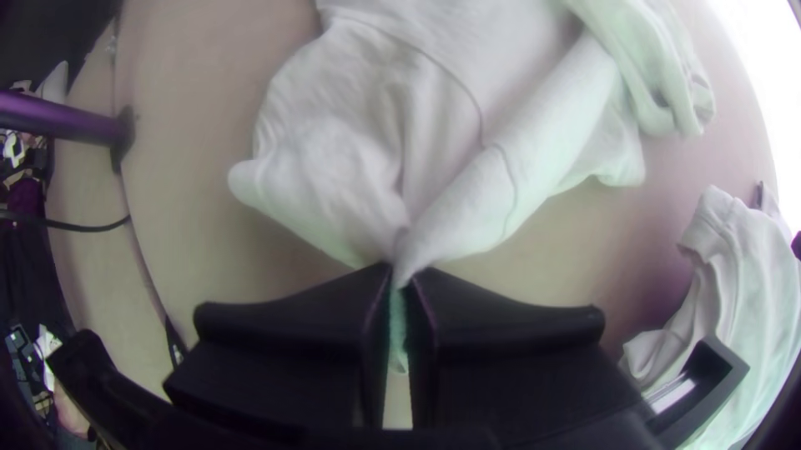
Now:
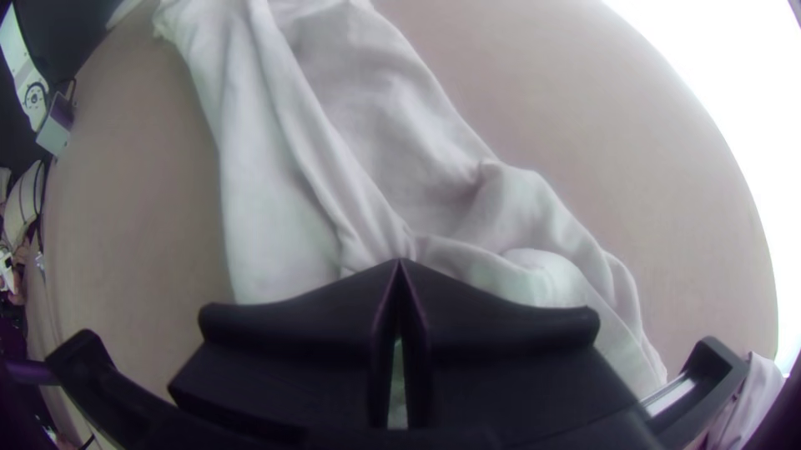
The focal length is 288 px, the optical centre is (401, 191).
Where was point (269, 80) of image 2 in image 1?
out of view
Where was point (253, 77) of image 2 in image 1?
out of view
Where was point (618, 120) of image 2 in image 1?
out of view
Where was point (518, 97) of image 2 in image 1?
out of view
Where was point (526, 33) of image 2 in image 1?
out of view
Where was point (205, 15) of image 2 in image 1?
out of view
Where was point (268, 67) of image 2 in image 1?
out of view
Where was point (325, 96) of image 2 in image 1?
out of view
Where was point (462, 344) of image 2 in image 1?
on the gripper
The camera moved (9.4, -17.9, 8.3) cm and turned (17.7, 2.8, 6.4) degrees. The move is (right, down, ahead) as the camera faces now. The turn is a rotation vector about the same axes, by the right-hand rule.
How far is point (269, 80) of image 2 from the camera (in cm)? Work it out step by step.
Match in image 1: out of view, so can't triangulate
Estimated depth: about 12.7 cm
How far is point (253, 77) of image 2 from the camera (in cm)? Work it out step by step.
Match in image 1: out of view, so can't triangulate
Estimated depth: about 12.9 cm
